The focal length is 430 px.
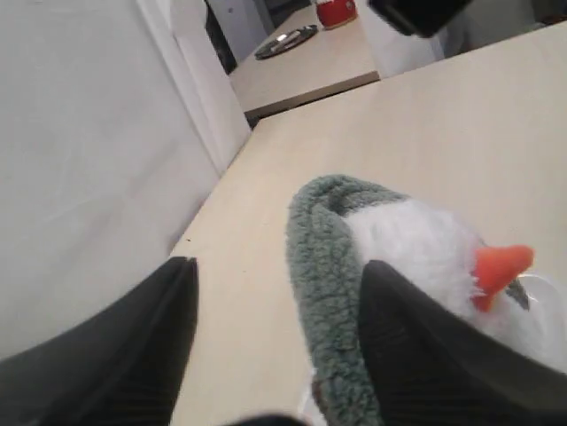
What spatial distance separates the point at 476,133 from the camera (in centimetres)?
58.0

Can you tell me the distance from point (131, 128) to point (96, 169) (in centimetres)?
10.5

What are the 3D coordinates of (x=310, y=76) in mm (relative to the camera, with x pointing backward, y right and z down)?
(-1221, 80, -325)

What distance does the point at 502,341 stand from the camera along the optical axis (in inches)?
8.17

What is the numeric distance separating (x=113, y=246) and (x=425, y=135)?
0.468 m

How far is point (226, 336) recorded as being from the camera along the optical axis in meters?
0.463

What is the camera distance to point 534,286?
13.89 inches

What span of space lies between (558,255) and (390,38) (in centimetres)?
66.2

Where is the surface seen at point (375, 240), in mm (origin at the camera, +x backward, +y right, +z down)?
(-204, 44, 22)

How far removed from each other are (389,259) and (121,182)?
52.5cm

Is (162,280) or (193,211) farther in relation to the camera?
(193,211)

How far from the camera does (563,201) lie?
416 millimetres

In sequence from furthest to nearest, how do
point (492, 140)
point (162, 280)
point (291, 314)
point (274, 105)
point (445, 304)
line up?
point (274, 105) → point (492, 140) → point (291, 314) → point (445, 304) → point (162, 280)

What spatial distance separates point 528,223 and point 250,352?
29.2cm

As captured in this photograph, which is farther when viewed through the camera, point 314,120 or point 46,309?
point 314,120

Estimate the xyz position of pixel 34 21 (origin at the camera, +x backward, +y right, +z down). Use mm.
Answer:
(-560, -315, -218)

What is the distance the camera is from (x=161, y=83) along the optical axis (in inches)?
30.34

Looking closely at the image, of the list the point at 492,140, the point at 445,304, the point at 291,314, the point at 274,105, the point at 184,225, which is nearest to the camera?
the point at 445,304

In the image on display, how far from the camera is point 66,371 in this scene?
6.2cm

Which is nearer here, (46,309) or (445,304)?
(445,304)

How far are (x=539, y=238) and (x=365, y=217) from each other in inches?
10.20

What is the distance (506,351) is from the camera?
0.240ft

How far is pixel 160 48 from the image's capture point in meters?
0.786
